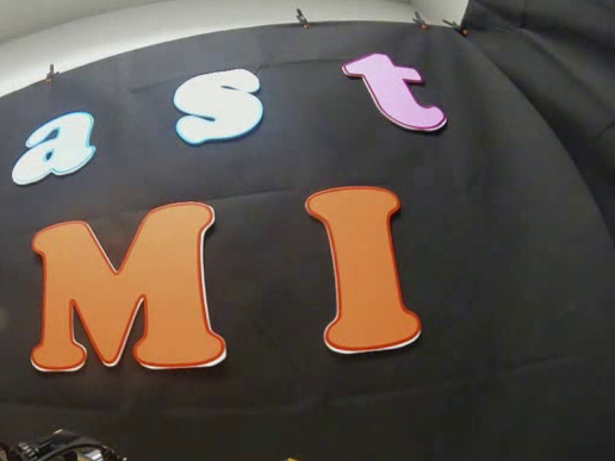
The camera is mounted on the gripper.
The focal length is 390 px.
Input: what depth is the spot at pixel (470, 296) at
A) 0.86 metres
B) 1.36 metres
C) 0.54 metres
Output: C) 0.54 metres
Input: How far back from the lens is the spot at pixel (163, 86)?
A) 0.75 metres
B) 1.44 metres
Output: A) 0.75 metres
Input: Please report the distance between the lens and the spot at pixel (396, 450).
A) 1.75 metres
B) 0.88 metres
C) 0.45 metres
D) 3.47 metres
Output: C) 0.45 metres
